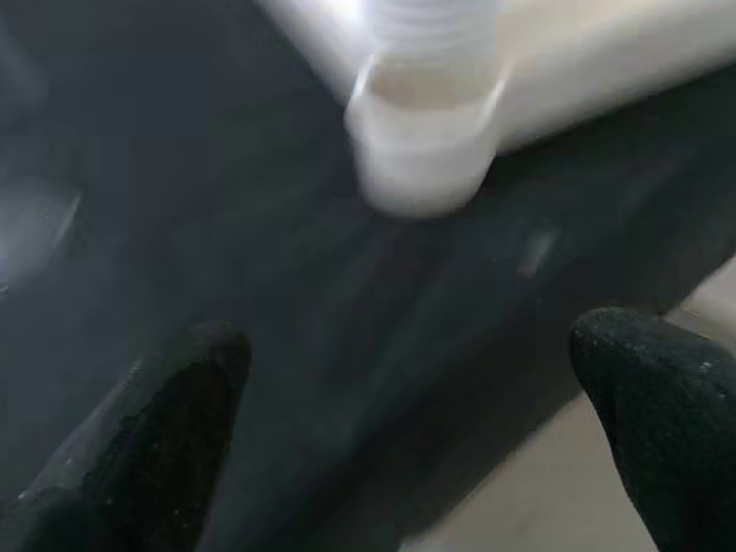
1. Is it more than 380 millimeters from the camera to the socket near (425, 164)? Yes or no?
No
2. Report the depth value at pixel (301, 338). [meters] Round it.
0.18 meters
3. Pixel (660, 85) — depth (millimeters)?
262 millimeters
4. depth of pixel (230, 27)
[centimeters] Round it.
33 centimeters
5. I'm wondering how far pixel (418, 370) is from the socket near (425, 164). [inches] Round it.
3 inches
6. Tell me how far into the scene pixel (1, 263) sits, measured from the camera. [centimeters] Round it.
22 centimeters
